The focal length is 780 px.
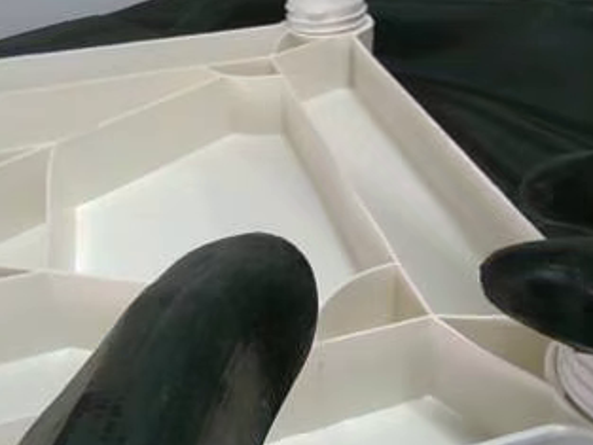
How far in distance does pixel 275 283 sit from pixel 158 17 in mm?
518

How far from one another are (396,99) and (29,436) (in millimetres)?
319

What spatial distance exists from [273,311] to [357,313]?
0.16 m

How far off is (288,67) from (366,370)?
232 millimetres

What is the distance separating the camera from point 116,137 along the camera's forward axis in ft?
1.19

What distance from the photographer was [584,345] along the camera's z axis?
0.619 feet

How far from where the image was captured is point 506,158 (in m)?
0.38

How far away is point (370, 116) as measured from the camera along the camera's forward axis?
404 mm

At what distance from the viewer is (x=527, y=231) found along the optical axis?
250mm

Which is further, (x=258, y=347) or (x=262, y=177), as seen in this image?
(x=262, y=177)

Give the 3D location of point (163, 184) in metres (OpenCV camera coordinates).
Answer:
(-0.058, -0.017, 0.358)

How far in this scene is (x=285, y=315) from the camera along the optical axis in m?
0.09

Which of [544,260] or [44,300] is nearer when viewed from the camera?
[544,260]

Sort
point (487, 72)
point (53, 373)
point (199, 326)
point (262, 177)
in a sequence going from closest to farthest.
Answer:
1. point (199, 326)
2. point (53, 373)
3. point (262, 177)
4. point (487, 72)

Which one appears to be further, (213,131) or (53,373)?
(213,131)

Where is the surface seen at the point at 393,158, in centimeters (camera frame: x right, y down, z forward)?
(4.6, -3.1, 36.8)

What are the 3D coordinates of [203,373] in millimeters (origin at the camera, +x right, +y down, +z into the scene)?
(-8, 14, 72)

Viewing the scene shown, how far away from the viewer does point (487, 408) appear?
225mm

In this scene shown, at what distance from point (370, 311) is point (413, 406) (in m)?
0.03

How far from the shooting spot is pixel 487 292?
0.20m

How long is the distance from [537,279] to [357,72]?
0.26 metres

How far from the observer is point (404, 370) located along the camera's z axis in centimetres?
23.3

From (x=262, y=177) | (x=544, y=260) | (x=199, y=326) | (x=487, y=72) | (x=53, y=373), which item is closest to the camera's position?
(x=199, y=326)
